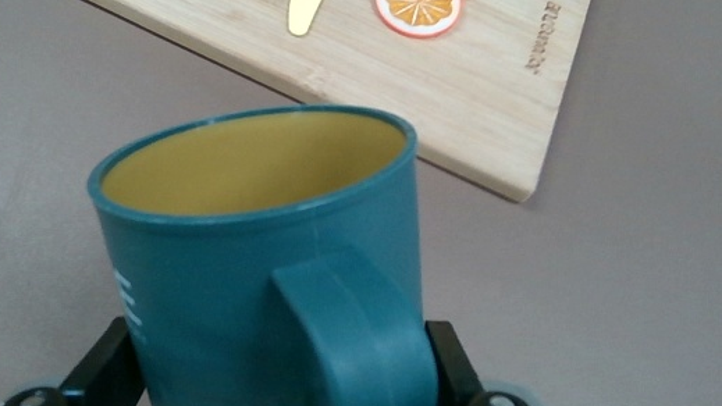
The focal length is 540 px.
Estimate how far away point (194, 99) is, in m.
0.33
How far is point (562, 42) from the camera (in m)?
0.36
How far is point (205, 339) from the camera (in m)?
0.11
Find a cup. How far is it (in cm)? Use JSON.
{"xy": [262, 227], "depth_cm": 10.1}
